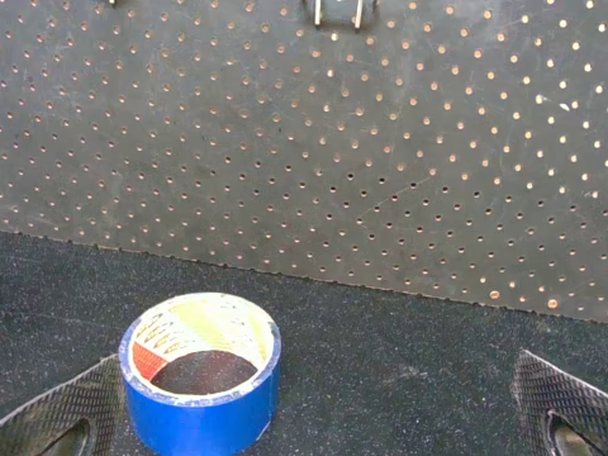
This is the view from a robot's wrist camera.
1. Tell me how far into the scene the blue tape sits, measured from the camera.
(1) 0.21 m (2) 0.11 m
1
2. How far across, left or right, is the tape roll at x=213, y=423 from the jaws?
(1) left 0.06 m (2) right 0.06 m
1
3. For alignment with the blue tape, would you move the gripper left or right?
(1) right (2) left
2
